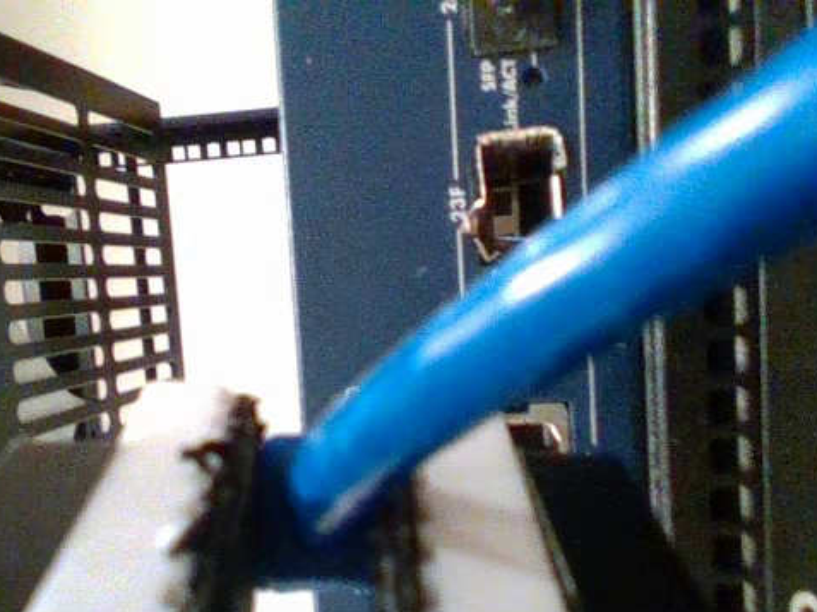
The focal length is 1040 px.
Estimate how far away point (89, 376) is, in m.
0.433
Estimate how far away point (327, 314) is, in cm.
13.3
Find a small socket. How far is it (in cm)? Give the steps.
Pixel: (519, 187)
Endpoints: (479, 191), (564, 198)
Size in pixels = sqrt((564 - 479)^2 + (198 - 191)^2) = 85 px
Real size: about 1.0 cm
Distance = focal length * real size / size in pixels = 1040 * 1.0 / 85 = 12.2 cm
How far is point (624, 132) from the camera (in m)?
0.126
